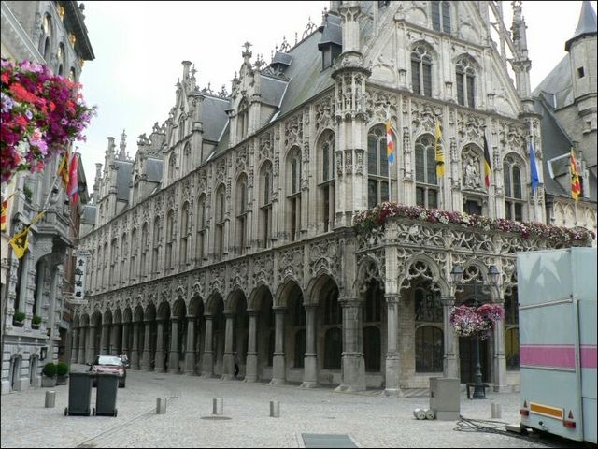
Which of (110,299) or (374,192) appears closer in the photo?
(374,192)

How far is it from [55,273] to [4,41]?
24.0m

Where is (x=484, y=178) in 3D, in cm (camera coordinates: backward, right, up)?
(-3384, 941, 235)

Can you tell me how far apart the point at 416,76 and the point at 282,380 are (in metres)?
16.8

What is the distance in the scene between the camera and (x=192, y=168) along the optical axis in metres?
47.8

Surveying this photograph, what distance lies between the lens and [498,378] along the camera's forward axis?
2977cm

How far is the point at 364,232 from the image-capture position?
94.8ft

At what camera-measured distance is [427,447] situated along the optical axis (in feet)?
40.2

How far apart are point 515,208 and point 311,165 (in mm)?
11691

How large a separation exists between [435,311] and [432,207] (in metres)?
5.11

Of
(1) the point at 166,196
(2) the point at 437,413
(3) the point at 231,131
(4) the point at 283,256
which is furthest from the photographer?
(1) the point at 166,196

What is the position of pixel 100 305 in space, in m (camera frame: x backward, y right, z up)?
(-63.94, -19.03, -7.75)

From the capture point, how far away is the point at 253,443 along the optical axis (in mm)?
12430

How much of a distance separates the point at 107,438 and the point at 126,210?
50.1 metres

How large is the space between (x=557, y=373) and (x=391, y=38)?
954 inches

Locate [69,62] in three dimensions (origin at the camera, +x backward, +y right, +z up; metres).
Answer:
(-31.53, -10.84, 7.66)

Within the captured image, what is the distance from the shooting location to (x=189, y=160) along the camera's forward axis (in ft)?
160

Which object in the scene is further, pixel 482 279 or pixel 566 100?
pixel 566 100

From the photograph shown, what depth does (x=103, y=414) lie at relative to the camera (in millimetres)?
16703

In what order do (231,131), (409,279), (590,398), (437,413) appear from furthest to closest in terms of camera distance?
(231,131) → (409,279) → (437,413) → (590,398)

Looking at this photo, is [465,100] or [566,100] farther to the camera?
[566,100]

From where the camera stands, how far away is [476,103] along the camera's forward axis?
35.5 m

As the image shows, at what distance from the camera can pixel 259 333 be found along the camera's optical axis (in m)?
38.2
